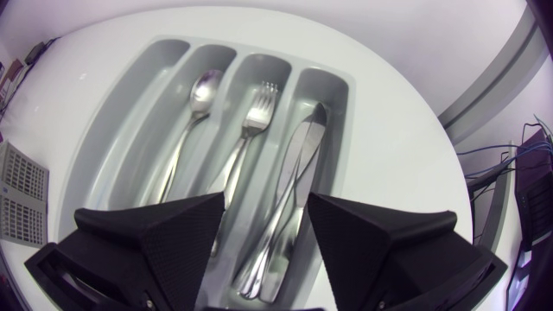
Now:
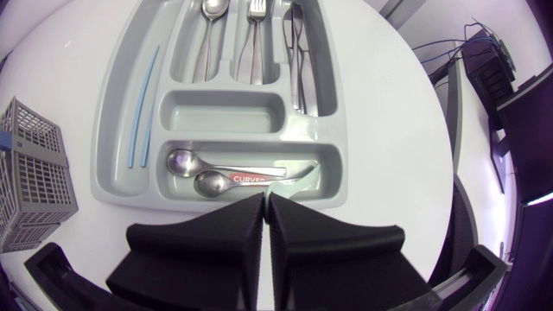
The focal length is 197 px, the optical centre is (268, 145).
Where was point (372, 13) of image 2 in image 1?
[431, 121]
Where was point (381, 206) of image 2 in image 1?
out of view
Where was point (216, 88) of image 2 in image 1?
hidden
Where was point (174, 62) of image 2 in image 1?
[117, 190]
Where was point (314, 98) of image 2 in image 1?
[281, 280]
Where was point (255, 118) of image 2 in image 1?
hidden
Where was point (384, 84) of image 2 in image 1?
hidden
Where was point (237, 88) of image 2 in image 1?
hidden
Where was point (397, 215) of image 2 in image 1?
out of view
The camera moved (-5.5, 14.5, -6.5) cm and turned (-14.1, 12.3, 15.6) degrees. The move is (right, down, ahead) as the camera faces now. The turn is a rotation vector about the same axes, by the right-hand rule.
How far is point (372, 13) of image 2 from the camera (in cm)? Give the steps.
In image 1: (431, 121)
Lens distortion: too large to triangulate
Depth by eye ≈ 34.8 cm
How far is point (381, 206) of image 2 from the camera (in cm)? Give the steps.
In image 1: out of view, so can't triangulate
Depth by eye ≈ 23.6 cm
